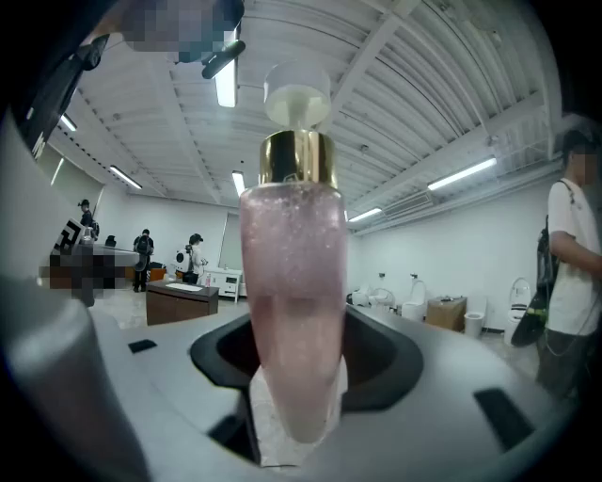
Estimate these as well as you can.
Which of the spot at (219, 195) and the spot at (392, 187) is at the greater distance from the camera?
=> The spot at (219, 195) is further.
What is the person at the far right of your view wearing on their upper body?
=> A white T-shirt
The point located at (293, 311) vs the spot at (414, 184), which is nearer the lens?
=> The point located at (293, 311), it seems.
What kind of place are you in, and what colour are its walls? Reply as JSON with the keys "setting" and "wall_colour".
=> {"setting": "large indoor room", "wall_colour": "white"}
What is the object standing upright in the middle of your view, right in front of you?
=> A pink bottle with a gold collar
